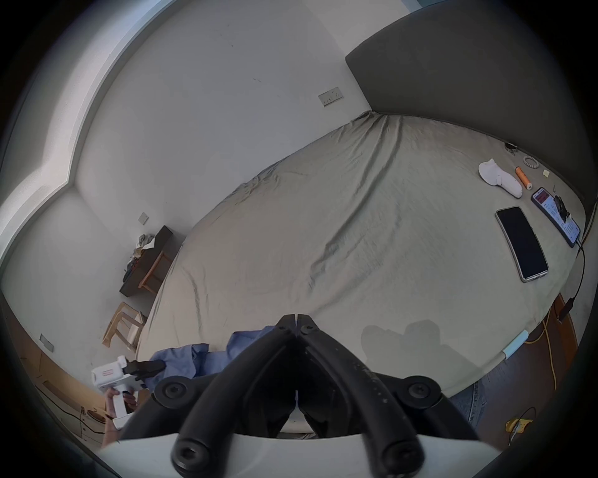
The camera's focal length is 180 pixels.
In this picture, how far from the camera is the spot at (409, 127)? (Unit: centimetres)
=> approximately 60.8 centimetres
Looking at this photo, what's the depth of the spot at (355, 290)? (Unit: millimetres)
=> approximately 302 millimetres
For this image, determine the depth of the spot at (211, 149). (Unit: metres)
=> approximately 1.207 metres
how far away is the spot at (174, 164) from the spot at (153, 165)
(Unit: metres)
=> approximately 0.254 metres
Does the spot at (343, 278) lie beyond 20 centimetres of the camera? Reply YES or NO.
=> YES
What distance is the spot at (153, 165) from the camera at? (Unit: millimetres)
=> approximately 1176 millimetres
